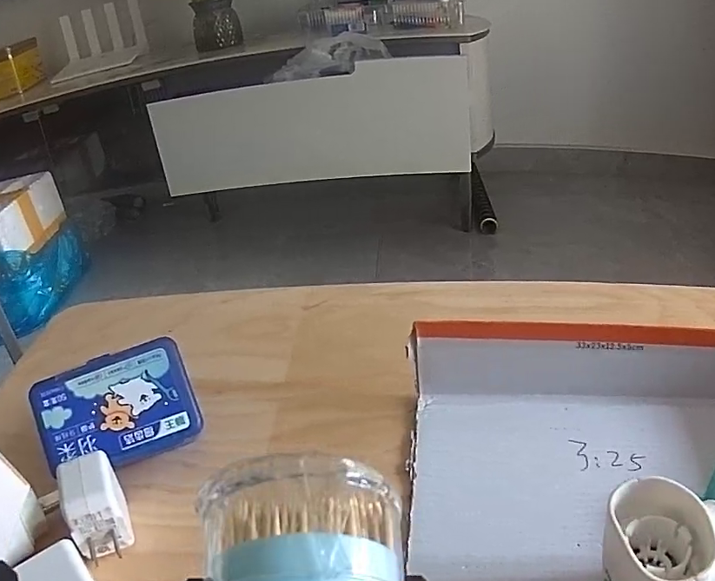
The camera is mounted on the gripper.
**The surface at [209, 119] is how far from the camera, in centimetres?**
114.9 cm, roughly.

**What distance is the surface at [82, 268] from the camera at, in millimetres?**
The surface at [82, 268] sits about 1385 mm away.

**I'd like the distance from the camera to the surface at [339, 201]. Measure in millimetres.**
Maybe 1549 mm.

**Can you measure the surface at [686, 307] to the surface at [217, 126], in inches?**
Estimated: 36.8 in.

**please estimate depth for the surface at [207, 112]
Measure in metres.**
The surface at [207, 112] sits about 1.142 m away.

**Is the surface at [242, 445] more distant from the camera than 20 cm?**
yes

